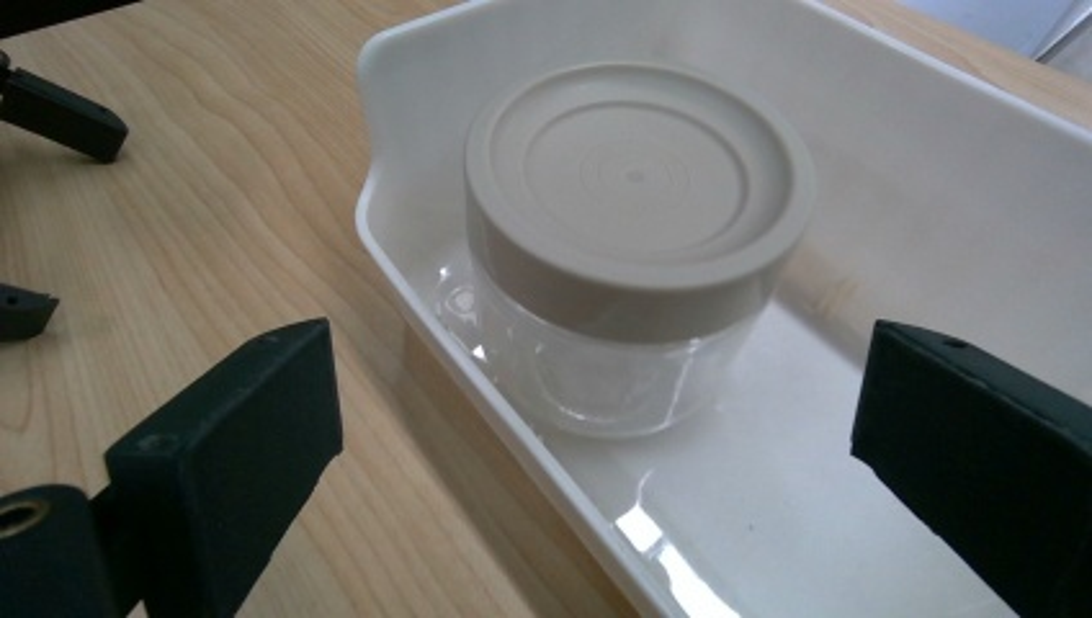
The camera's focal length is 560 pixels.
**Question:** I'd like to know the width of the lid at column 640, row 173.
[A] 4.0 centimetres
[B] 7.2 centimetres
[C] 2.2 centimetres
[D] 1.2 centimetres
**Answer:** B

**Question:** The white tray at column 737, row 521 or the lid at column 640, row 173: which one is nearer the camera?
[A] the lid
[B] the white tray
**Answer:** A

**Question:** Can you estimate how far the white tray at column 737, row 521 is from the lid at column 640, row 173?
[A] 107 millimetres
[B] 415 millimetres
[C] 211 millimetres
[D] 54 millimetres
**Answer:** A

